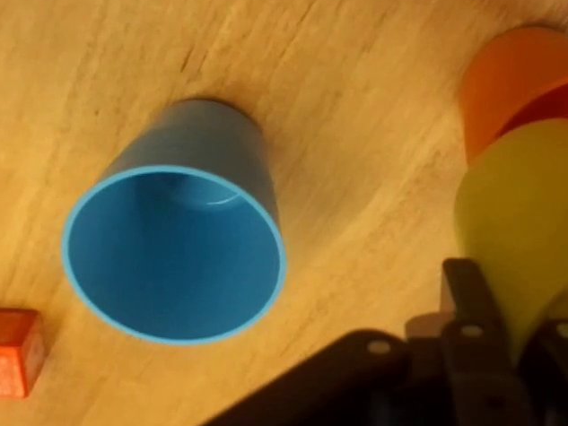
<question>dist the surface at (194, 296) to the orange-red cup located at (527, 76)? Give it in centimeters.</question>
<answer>15.4 cm</answer>
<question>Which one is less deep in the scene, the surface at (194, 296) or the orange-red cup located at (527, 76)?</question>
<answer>the orange-red cup located at (527, 76)</answer>
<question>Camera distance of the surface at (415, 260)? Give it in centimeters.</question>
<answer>33.6 cm</answer>
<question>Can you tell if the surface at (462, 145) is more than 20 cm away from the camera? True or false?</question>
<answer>true</answer>
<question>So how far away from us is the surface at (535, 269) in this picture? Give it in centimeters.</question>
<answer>13.7 cm</answer>
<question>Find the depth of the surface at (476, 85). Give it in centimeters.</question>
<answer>25.5 cm</answer>
